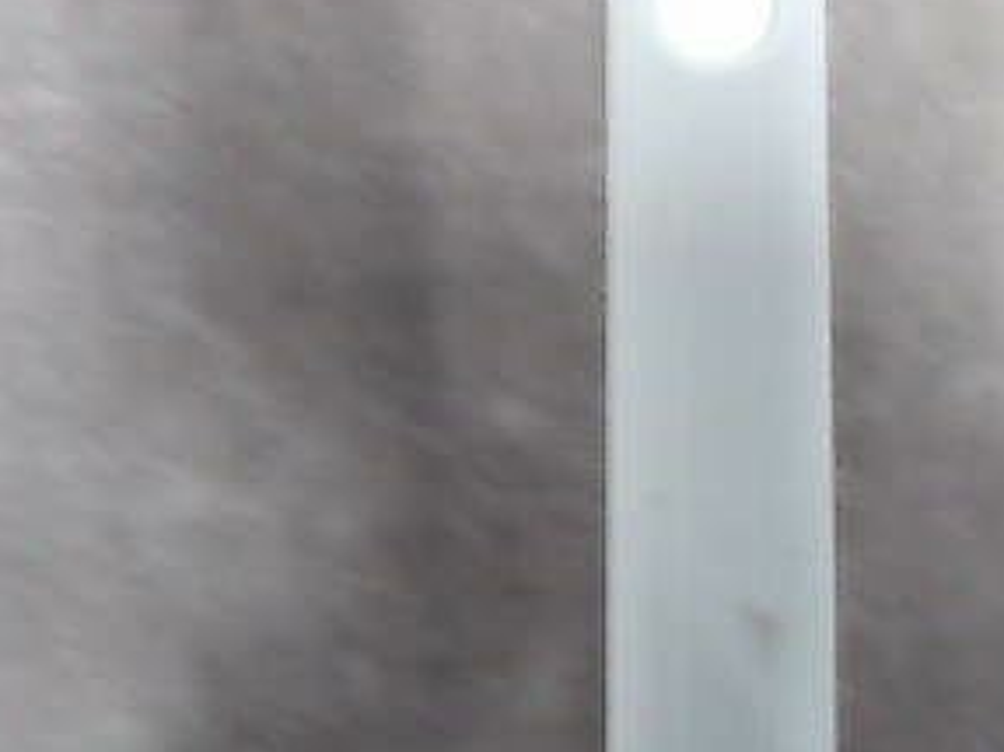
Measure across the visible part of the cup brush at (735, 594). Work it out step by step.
True size ≈ 1.7 cm
Edge pixels: (606, 594), (834, 594)
Size in the image = 834 - 606 = 228 px
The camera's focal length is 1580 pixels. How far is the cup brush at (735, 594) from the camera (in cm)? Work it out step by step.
Distance = focal length × true size / size in the image = 1580 × 1.7 / 228 = 11.8 cm
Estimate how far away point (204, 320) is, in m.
0.168
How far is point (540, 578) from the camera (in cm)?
16.8
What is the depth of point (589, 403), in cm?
17.3
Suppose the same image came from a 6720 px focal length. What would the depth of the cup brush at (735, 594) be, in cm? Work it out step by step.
Distance = focal length × true size / size in the image = 6720 × 1.7 / 228 = 50.1 cm
